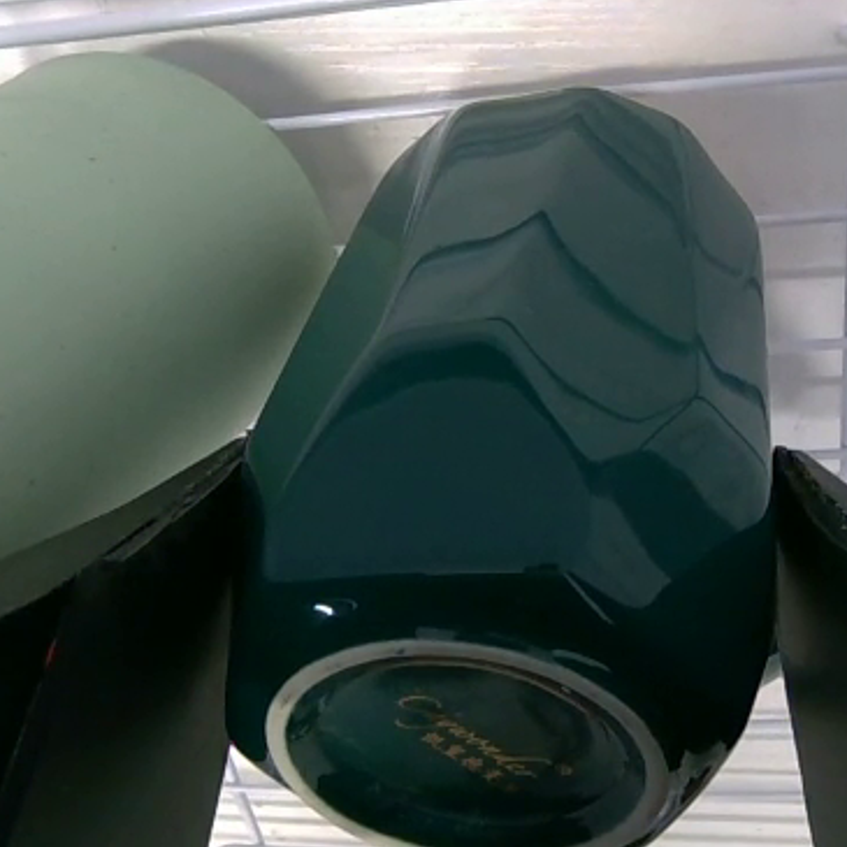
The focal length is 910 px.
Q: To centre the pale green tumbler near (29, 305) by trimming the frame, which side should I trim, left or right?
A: right
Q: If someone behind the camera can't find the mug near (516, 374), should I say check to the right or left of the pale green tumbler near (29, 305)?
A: right
